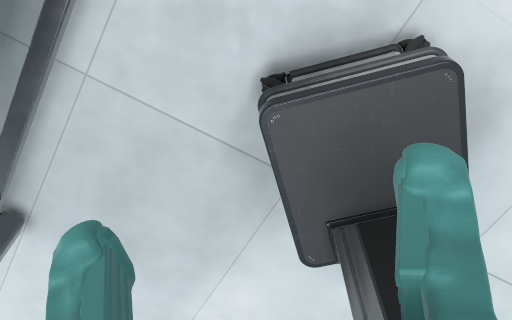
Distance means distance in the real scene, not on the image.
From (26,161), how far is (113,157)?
238 mm

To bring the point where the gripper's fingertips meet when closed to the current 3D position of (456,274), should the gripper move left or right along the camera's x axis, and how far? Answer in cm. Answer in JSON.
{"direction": "right", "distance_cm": 3.5}

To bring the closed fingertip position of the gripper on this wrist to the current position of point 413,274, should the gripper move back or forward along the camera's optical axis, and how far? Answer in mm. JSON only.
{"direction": "back", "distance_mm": 41}

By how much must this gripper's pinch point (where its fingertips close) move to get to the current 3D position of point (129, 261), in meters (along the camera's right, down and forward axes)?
(-0.034, 0.013, 0.001)

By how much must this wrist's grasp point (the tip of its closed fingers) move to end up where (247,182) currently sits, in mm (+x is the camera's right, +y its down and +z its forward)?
(-24, 48, 1141)

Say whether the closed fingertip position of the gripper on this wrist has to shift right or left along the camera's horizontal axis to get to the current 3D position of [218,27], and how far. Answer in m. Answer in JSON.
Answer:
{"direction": "left", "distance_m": 0.087}

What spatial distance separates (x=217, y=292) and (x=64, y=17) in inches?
38.84

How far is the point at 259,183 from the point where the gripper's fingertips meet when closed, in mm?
1144

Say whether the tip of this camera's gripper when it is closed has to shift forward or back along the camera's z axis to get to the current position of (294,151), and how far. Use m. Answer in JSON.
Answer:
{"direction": "forward", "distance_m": 0.813}

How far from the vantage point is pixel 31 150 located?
121.0cm

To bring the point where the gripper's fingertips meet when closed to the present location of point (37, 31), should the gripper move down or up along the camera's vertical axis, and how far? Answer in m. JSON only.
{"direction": "up", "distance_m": 0.241}

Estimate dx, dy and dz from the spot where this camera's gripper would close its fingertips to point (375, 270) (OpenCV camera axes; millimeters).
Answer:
(231, 199, 754)

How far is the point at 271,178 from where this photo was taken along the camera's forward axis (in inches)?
49.50

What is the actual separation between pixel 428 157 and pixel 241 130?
1.087 meters

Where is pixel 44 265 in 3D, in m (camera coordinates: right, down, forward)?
(-0.660, 0.329, 1.412)

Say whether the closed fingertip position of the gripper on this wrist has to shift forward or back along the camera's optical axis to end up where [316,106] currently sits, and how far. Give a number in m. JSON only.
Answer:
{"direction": "forward", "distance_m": 0.764}

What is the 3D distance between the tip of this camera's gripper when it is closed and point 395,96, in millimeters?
812

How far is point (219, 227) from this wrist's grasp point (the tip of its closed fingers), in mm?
1238

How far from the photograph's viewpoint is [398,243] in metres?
0.090

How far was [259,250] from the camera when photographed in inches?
54.56
